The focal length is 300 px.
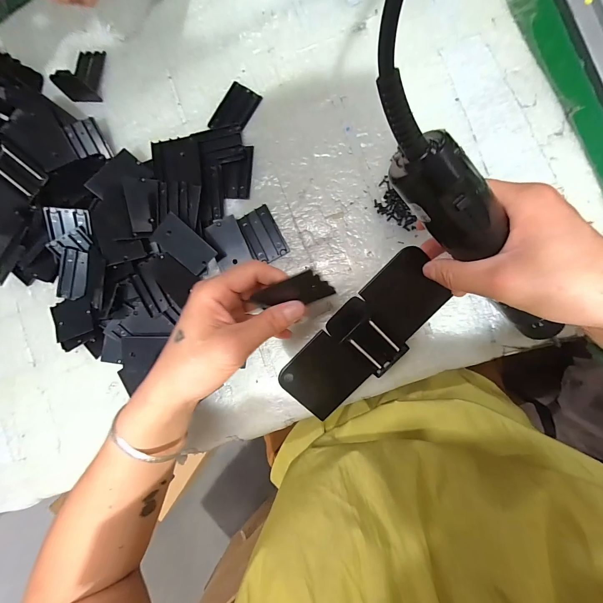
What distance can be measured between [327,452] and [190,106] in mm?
381

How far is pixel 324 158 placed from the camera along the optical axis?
0.296 metres

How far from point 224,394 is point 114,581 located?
0.158m

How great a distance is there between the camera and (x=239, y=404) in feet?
0.996

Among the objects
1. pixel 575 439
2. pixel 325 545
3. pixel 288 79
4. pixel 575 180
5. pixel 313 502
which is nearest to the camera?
pixel 325 545

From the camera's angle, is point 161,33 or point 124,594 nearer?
point 124,594

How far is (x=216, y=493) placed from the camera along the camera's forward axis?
1.156 meters

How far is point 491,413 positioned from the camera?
0.875 feet

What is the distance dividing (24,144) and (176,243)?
20.2 centimetres

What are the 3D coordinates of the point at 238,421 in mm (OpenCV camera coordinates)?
(-65, 125, 306)

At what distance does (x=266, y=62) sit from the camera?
0.306m

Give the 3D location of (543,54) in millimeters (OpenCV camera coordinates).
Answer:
(224, -229, 274)

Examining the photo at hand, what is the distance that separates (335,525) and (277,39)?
1.413 feet

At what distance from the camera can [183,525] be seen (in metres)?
1.106

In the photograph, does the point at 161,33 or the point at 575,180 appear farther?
the point at 161,33

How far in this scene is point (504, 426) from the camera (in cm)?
25.2

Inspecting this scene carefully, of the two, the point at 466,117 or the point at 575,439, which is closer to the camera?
the point at 466,117

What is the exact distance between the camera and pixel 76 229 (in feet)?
0.964

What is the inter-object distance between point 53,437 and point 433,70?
22.02 inches

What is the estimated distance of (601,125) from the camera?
265mm

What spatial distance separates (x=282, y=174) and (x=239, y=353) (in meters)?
0.193

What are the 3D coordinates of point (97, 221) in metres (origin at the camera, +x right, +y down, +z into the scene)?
(-0.203, -0.080, 0.294)

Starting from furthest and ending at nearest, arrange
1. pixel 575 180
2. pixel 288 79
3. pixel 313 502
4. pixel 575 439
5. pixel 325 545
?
1. pixel 575 439
2. pixel 288 79
3. pixel 575 180
4. pixel 313 502
5. pixel 325 545
